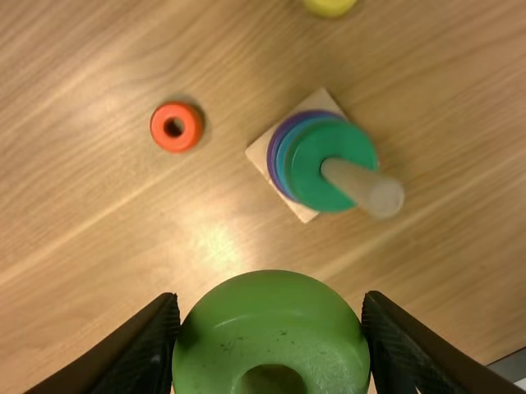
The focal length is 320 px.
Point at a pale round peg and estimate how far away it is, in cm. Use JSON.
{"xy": [375, 192], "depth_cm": 10.9}
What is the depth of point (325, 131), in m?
0.19
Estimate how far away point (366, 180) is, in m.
0.12
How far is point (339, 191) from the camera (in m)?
0.20
